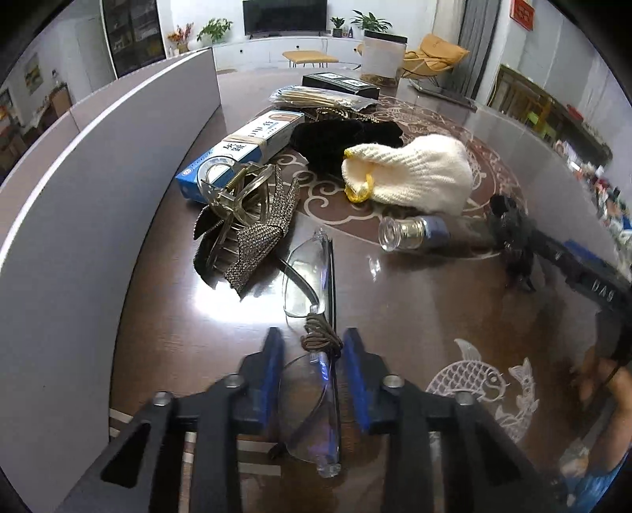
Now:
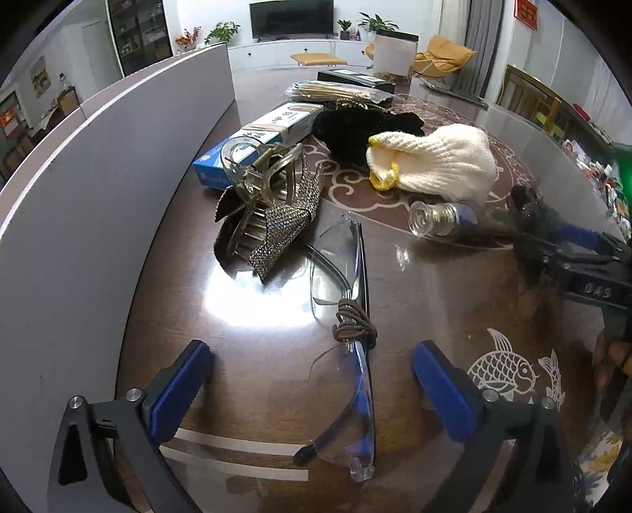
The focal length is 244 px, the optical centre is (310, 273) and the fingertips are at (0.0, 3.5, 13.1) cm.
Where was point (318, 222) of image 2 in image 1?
[292, 237]
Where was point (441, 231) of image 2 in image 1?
[411, 244]
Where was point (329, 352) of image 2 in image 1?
[299, 360]
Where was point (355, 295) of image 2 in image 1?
[322, 309]
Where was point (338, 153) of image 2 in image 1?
[316, 163]
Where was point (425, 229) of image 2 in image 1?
[394, 244]
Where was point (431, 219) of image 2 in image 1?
[400, 234]
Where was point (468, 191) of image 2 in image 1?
[441, 203]
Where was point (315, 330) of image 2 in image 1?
[287, 338]
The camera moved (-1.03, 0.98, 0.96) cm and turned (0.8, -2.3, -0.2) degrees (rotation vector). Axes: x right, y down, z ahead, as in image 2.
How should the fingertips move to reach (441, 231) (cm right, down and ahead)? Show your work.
In image 1: (411, 244)
Lens distortion: too large to triangulate
Depth by eye: about 12.6 cm
Right of the camera: about 7.7 cm
Down from the camera: about -2.5 cm
From the fingertips = (right, down, depth) - fingertips = (7.7, -2.5, 12.6) - (0.0, 3.5, 13.1) = (7.7, -6.0, -0.5) cm
If I closed now, would that point be between the fingertips? no
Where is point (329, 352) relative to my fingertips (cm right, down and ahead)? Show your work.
In image 1: (299, 360)
Lens distortion: small
With the camera's turn undone = (299, 360) rotated by (-0.8, 2.3, 0.2) degrees = (308, 364)
Disparity in x = 308 - 329 = -21 px
Pixels from centre = 308 - 310 = -2 px
Depth = (focal length * move right - pixels from centre * move ahead) / disparity = (244 * (-1.03) - (-2) * 0.96) / (-21) = (-251.32 - (-1.92)) / (-21) = -249.4 / (-21) = 11.9 cm
Right of the camera: about 1.0 cm
Down from the camera: about 4.0 cm
From the fingertips = (right, down, depth) - fingertips = (1.0, 4.0, 11.9) - (0.0, 3.5, 13.1) = (1.0, 0.5, -1.2) cm
If I closed now, would that point be between the fingertips? yes
